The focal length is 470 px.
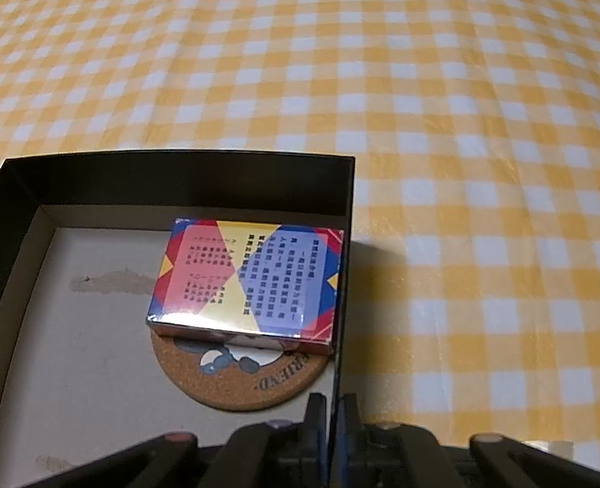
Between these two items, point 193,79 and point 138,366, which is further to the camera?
point 193,79

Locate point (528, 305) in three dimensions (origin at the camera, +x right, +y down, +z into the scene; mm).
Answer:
(124, 32, 230)

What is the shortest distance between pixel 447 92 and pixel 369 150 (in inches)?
3.31

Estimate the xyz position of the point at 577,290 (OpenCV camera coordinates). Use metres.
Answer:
(0.158, 0.024, 0.232)

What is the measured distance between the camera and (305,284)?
0.22 metres

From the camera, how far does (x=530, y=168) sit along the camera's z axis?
0.28 metres

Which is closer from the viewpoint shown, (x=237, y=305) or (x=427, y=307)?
(x=237, y=305)

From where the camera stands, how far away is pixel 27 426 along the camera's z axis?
0.22 meters

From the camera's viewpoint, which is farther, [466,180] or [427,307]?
[466,180]

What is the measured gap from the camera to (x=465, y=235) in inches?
10.07

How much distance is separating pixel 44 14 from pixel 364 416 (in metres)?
0.55

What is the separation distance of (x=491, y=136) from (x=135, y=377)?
268 mm

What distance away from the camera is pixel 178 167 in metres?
0.23

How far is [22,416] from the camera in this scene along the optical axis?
21.9cm

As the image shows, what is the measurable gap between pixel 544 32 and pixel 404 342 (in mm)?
327

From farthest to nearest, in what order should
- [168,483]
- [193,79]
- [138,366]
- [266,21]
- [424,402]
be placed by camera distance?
1. [266,21]
2. [193,79]
3. [138,366]
4. [424,402]
5. [168,483]

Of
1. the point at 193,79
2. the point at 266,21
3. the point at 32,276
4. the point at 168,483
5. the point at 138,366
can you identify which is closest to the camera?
the point at 168,483

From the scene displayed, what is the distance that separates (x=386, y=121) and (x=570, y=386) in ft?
0.67

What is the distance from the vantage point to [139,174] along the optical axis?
235 millimetres

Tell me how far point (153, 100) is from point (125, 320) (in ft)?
0.60

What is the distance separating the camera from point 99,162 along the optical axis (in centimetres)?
22.9

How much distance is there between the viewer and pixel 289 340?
0.21 m

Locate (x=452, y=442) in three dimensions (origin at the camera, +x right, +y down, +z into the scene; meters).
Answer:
(0.072, 0.093, 0.199)
